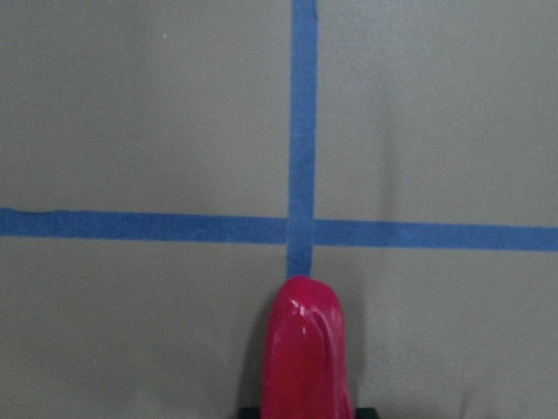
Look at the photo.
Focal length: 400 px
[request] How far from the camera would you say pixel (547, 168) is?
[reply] 0.164 m
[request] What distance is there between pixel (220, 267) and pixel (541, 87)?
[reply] 0.147 m
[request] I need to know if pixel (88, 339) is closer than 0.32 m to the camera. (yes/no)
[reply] Yes
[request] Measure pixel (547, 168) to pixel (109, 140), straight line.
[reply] 0.172 m
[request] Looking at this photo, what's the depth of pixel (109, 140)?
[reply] 0.146 m
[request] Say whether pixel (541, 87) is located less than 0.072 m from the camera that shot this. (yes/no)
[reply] No
